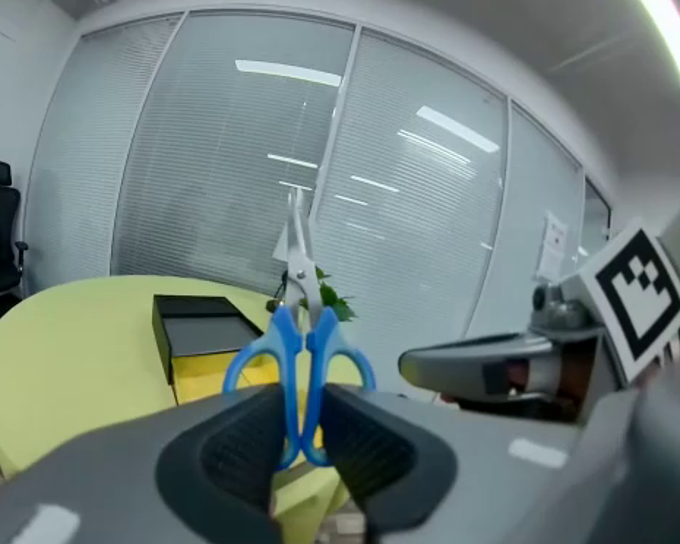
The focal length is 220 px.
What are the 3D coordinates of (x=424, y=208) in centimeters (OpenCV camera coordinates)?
(45.5, -33.4, 115.2)

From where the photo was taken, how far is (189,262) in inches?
37.27

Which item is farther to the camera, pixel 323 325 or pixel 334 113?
pixel 334 113

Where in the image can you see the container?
(202, 338)

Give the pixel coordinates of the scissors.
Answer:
(299, 338)

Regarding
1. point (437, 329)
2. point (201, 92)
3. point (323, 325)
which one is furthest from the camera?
point (437, 329)

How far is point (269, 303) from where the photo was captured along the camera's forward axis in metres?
0.812

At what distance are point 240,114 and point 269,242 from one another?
0.677 metres

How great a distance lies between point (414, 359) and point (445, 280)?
1.218 m

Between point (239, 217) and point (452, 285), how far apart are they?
1.219 metres

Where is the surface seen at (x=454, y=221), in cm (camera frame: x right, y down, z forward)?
(64.3, -27.8, 119.8)

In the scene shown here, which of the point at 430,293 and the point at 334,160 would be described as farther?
the point at 430,293

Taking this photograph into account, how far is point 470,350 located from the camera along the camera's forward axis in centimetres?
13.5

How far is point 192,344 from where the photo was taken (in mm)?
329

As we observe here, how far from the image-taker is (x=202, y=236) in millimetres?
944

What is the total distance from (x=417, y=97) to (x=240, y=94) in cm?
95.9

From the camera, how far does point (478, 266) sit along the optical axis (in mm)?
1277

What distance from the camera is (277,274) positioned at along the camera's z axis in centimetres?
104.4

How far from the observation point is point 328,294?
64.4cm
